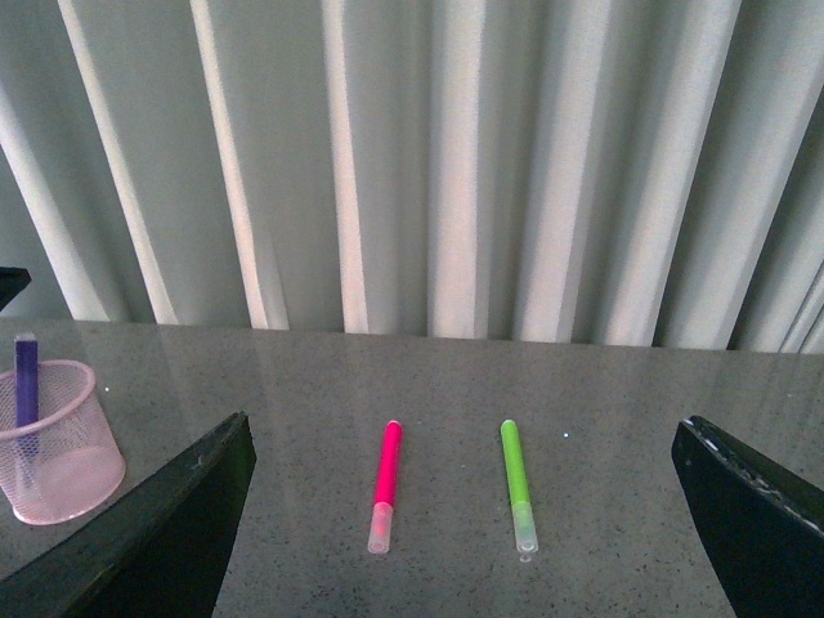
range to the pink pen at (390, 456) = 45.0 cm
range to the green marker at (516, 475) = 43.0 cm
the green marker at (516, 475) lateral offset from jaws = right: 7.9 cm
